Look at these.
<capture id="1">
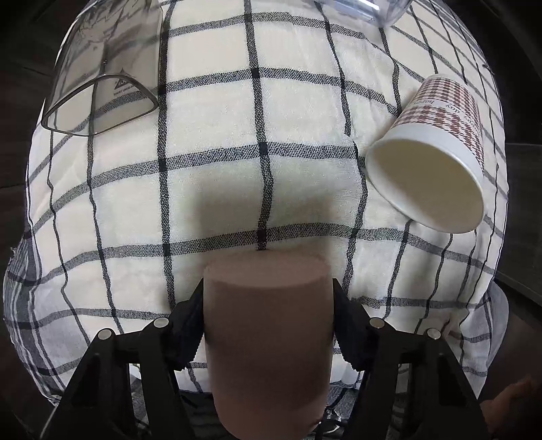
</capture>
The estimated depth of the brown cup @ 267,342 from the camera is 0.073 metres.
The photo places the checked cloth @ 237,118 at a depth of 0.108 metres.
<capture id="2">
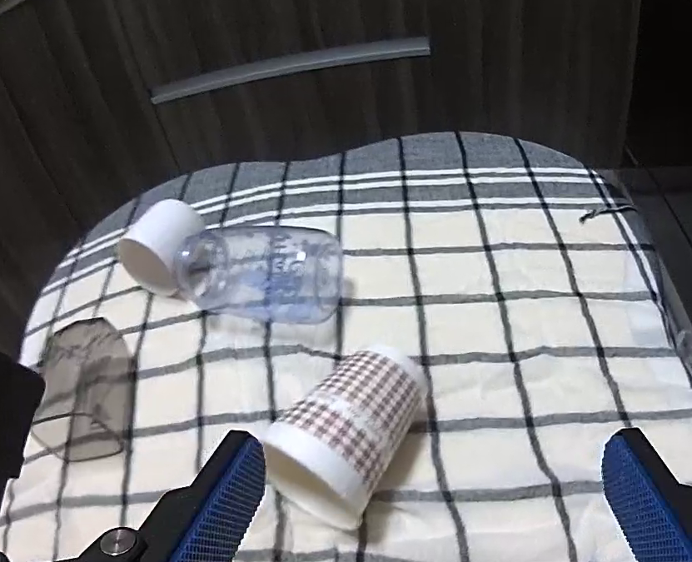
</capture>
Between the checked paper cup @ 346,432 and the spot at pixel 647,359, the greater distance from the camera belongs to the spot at pixel 647,359.
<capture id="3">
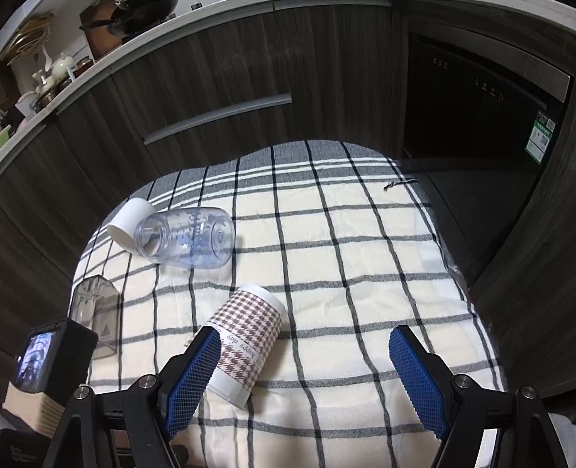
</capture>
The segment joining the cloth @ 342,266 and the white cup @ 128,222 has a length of 0.286 metres.
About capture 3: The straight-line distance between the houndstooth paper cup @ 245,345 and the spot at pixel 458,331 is 0.195 metres.
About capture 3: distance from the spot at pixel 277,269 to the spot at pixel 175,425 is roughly 0.221 metres
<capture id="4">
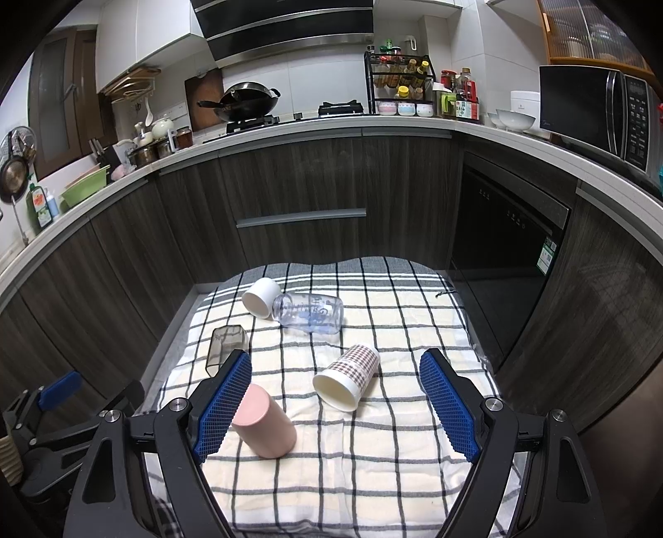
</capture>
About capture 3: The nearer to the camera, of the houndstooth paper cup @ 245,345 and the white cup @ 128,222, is the houndstooth paper cup.
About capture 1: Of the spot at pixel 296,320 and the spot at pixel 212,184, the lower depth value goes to the spot at pixel 296,320.
